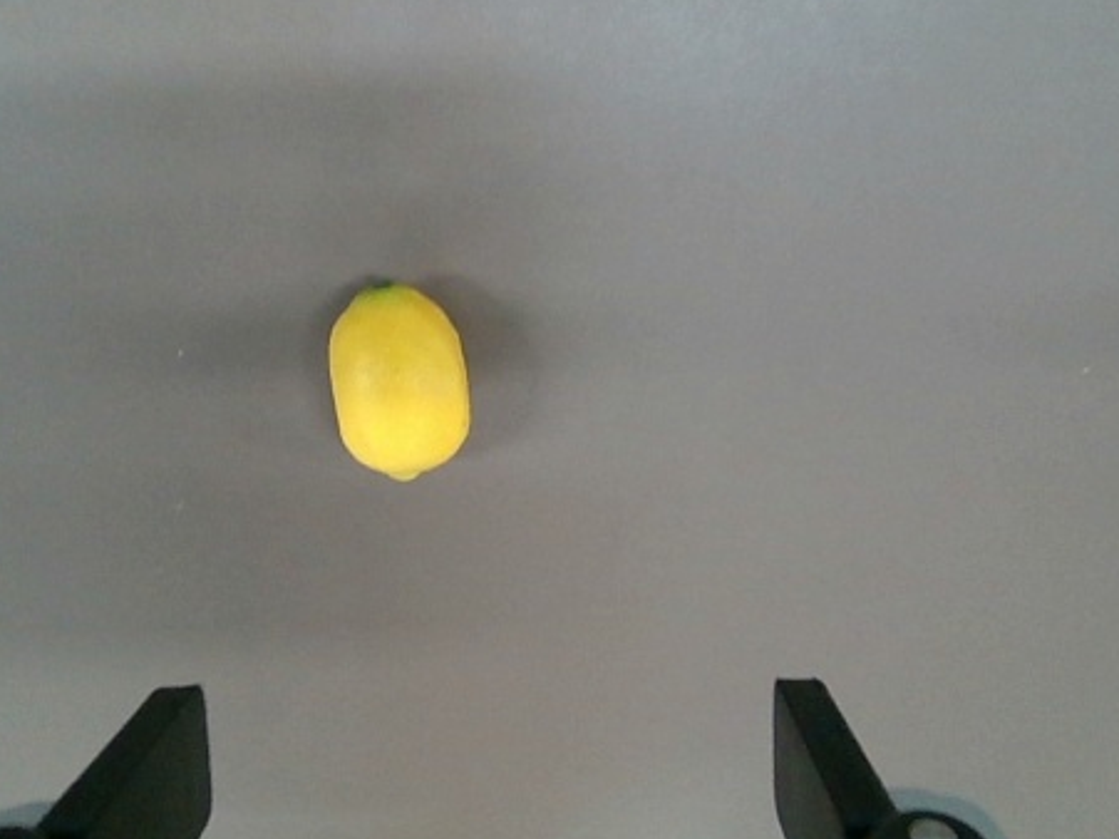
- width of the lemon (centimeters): 5.9
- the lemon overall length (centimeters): 8.8
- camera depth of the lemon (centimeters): 40.3
